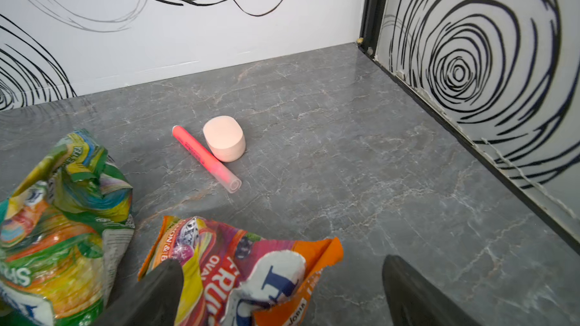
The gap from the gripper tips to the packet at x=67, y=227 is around 15 cm.
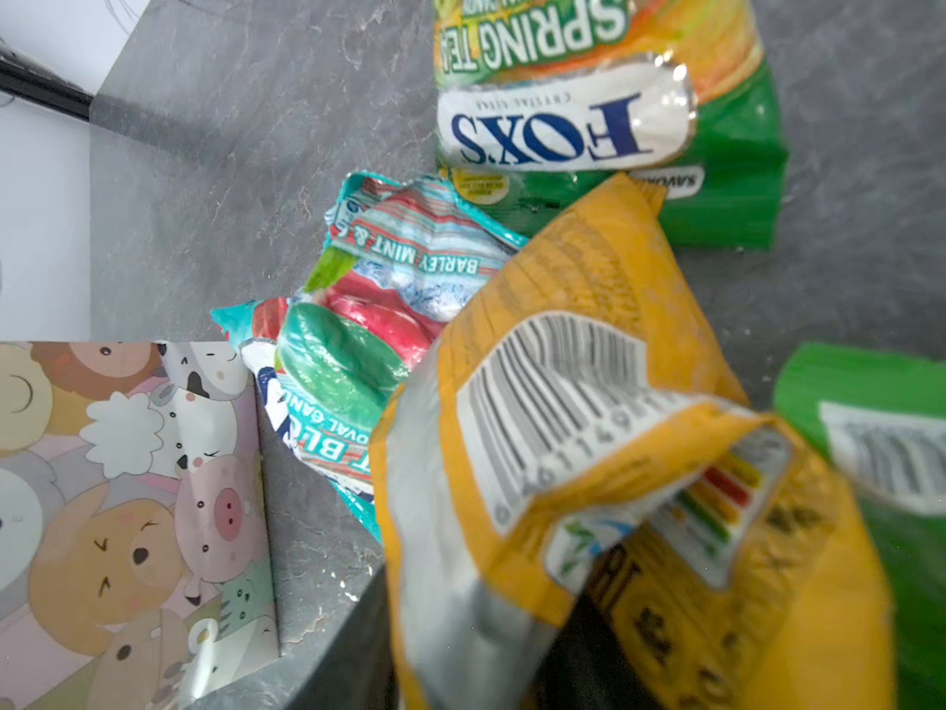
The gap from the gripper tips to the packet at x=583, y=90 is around 12 cm.
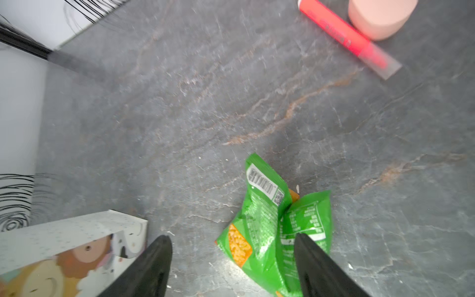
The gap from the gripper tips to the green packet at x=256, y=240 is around 6 cm.
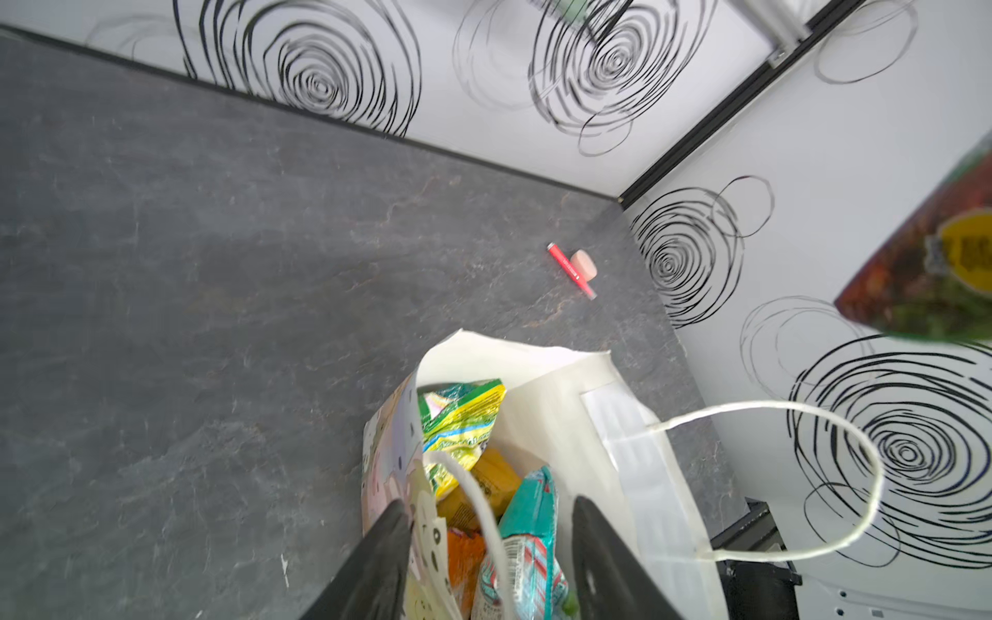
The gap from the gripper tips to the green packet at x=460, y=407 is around 20 cm.
